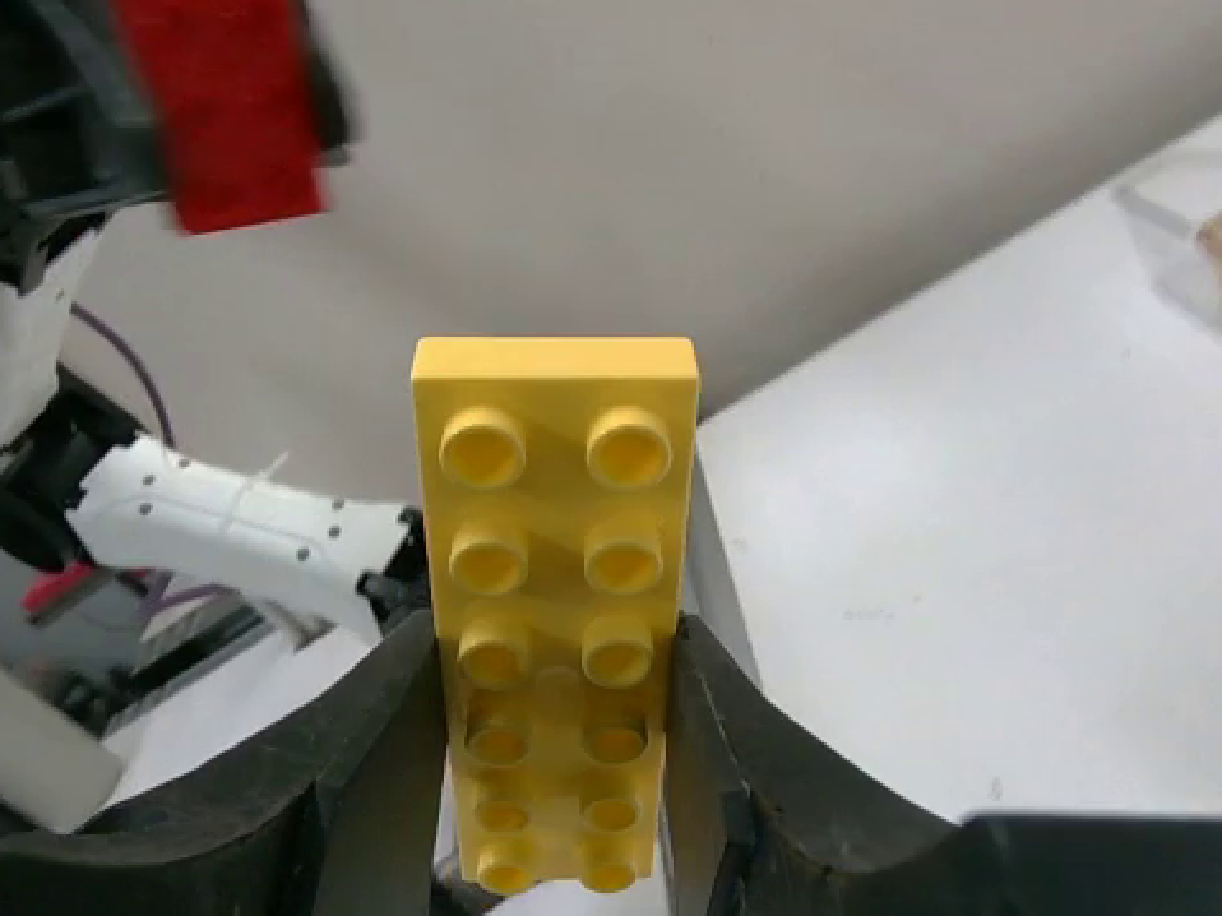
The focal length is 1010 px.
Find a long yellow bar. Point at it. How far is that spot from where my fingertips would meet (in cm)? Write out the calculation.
Where the fingertips would meet: pixel (556, 637), depth ≈ 14.9 cm
Long yellow bar: pixel (552, 644), depth ≈ 12.9 cm
Ahead = object depth − fingertip depth = 12.9 − 14.9 = -2.0 cm
Right of the fingertips ≈ 0.0 cm
Down from the fingertips ≈ -0.2 cm
Total distance = √(ahead² + right² + down²) = √((-2.0)² + 0.0² + (-0.2)²) = 2.0 cm
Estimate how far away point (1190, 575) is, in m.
0.42
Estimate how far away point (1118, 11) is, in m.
0.67
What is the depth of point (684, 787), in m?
0.11
